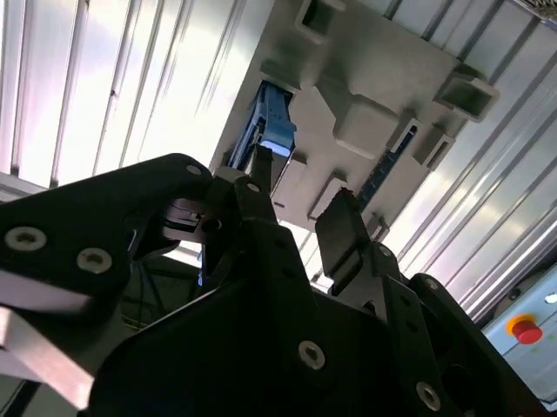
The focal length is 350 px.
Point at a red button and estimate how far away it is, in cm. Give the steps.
Pixel: (526, 332)
Edges: (517, 338), (536, 325)
Span in pixels = sqrt((536 - 517)^2 + (338 - 325)^2) = 23 px
Physical span ≈ 2.6 cm
Distance from the camera = focal length * physical span / span in pixels = 350 * 2.6 / 23 = 39.6 cm
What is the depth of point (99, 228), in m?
0.072
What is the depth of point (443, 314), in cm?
10.5
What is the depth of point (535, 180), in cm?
37.6
